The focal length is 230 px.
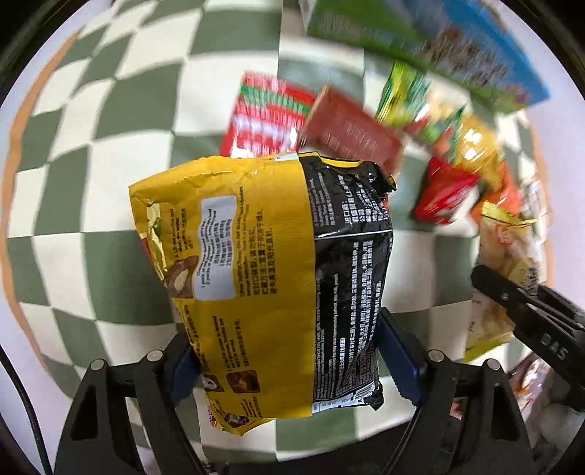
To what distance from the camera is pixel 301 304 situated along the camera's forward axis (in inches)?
3.16

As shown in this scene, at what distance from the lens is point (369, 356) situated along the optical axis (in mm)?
93

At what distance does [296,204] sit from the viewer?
0.254ft

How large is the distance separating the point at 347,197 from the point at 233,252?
1.87 inches

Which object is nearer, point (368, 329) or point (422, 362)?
point (422, 362)

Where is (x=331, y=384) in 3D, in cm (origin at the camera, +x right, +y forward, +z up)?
(1.9, 9.2, -6.4)

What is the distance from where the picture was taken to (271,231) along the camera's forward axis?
0.076 metres

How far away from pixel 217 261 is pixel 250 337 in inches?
1.28

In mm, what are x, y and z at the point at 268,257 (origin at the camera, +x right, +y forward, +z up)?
(-8, 76, -3)

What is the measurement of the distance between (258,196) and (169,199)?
0.036 m

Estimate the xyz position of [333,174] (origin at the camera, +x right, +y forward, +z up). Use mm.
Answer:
(17, 86, 31)

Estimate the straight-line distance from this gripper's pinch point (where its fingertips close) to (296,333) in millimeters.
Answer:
48

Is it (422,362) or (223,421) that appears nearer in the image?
(422,362)

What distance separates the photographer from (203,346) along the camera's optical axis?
8.1 centimetres

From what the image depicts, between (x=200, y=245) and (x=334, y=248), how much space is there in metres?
0.049

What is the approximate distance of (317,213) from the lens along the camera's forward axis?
78 mm

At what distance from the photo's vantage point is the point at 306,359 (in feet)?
0.285

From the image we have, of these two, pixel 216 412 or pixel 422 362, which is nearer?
pixel 422 362

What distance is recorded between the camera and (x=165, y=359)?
0.237 feet

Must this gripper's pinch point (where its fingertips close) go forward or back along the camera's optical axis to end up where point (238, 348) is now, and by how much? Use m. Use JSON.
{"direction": "back", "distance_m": 0.047}

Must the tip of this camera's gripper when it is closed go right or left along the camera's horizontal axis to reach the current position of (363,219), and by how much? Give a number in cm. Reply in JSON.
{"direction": "right", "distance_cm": 2.7}

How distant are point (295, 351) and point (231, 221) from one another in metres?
0.057

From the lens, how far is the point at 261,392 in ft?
0.291

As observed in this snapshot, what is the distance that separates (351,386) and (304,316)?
0.051 meters

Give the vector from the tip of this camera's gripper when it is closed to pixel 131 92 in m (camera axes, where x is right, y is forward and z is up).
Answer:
(-0.167, 0.011, 0.199)
